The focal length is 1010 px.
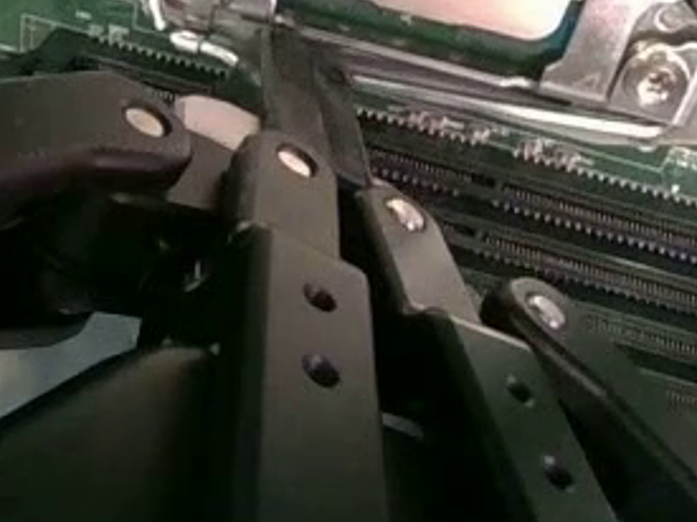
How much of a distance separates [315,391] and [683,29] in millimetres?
90

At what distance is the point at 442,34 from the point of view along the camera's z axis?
0.485 feet

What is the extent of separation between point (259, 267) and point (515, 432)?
2.7cm

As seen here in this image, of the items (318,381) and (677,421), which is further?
(677,421)

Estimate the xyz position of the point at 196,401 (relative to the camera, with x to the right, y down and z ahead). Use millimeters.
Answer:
(-13, 12, 85)

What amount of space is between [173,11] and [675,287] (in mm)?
93

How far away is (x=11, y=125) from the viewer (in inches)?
3.71

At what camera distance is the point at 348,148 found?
135 mm

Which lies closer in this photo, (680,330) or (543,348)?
(543,348)

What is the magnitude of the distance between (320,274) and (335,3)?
6.3 cm

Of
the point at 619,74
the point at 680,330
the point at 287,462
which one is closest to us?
the point at 287,462

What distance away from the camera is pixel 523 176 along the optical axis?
165 mm

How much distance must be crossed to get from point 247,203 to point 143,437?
34mm

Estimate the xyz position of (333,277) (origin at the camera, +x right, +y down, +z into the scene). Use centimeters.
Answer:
(-0.2, 0.1, 9.8)

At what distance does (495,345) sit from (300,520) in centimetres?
4.1

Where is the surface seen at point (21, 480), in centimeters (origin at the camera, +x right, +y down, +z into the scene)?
(-2.3, 1.5, 6.9)

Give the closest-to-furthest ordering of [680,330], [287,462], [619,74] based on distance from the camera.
[287,462], [619,74], [680,330]

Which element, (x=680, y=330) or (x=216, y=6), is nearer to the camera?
(x=216, y=6)

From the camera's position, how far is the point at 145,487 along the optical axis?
7.4 cm

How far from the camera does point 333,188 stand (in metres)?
0.119

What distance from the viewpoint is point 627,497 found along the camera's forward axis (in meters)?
0.109

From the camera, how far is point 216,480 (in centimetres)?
7.3

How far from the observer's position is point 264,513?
0.221 ft
